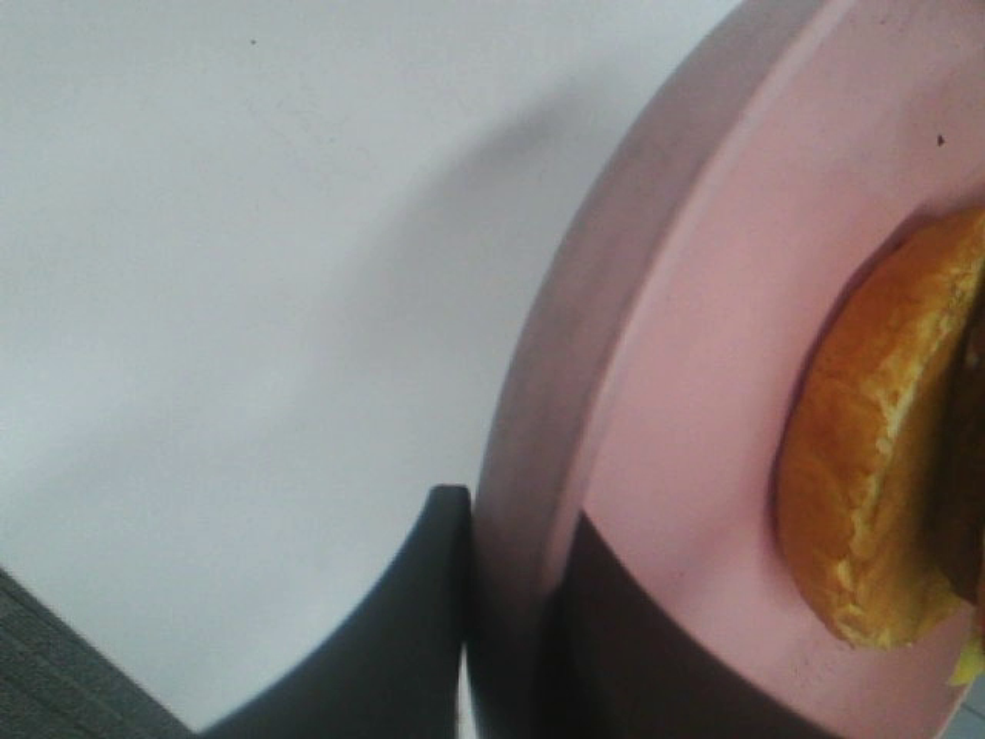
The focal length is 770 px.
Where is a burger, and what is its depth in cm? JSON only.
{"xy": [878, 464], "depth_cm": 14.4}
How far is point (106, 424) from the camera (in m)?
0.203
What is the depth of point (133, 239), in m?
0.198
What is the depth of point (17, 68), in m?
0.176
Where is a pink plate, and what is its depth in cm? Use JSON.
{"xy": [693, 354], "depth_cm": 13.3}
